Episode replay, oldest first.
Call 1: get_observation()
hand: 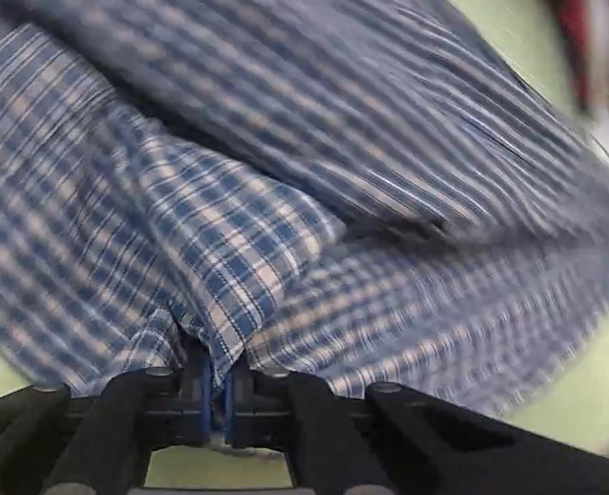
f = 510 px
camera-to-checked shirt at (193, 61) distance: 162 mm.
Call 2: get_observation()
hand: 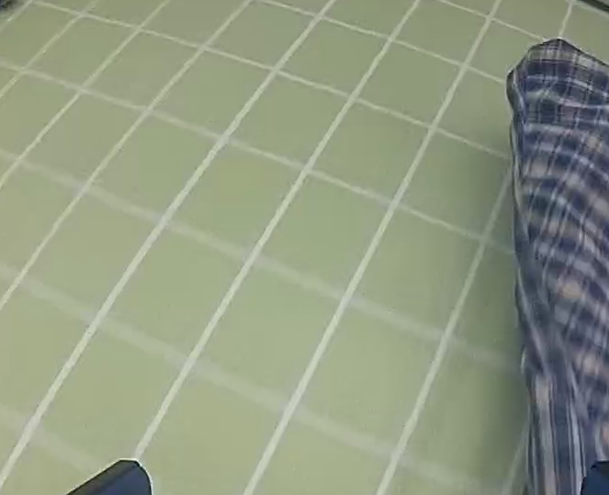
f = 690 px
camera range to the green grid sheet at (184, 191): 271 mm.
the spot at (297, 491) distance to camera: 207 mm.
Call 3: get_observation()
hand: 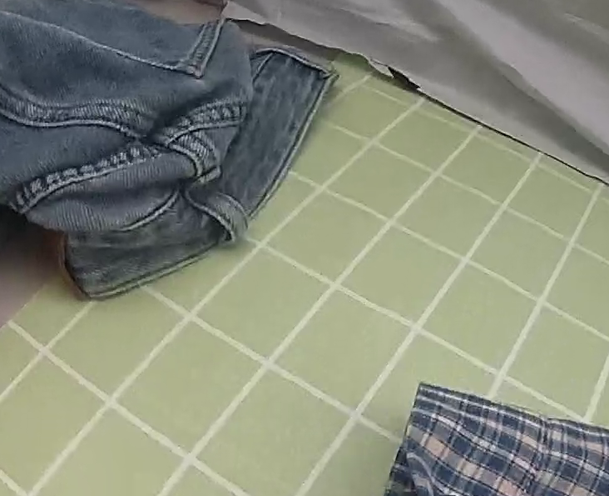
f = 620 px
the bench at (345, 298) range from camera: 252 mm.
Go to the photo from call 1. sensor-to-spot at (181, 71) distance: 161 mm.
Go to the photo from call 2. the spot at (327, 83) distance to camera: 306 mm.
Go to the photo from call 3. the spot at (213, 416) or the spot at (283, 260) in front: The spot at (213, 416).
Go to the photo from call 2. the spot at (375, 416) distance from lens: 221 mm.
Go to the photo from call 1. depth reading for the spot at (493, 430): 83 mm.
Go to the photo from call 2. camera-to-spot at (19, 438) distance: 213 mm.
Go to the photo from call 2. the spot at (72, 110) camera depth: 295 mm.
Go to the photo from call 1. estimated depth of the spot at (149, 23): 157 mm.
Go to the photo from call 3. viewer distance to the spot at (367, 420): 213 mm.
